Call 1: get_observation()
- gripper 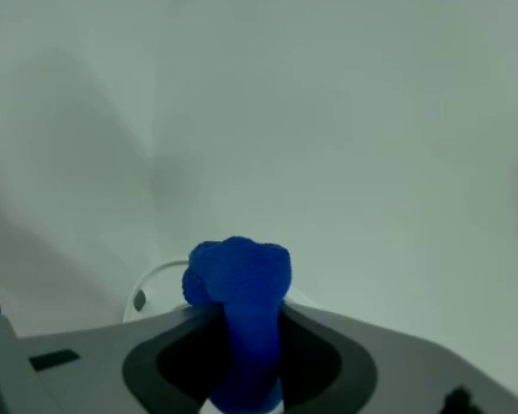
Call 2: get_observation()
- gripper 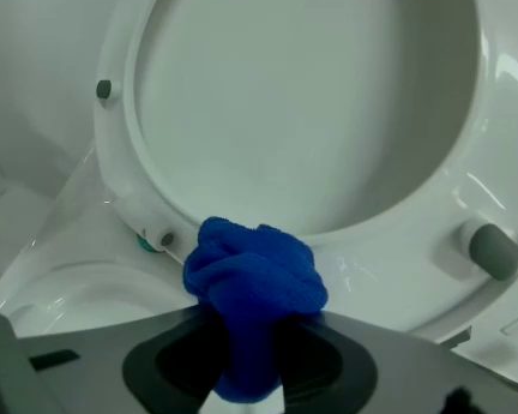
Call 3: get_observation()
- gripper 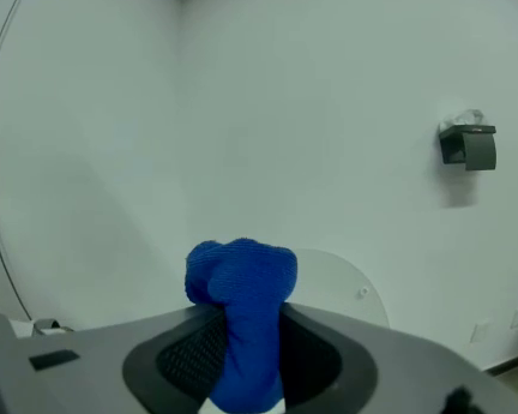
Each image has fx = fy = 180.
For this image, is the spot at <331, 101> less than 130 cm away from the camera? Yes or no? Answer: Yes.
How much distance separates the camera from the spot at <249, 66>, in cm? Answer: 67.8 cm.
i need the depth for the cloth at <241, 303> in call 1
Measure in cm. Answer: 8.2 cm.
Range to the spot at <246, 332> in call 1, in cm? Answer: 7.7 cm.
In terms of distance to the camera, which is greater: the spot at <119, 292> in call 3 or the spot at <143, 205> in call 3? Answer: The spot at <143, 205> in call 3.
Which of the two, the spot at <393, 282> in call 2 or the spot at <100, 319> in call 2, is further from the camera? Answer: The spot at <100, 319> in call 2.
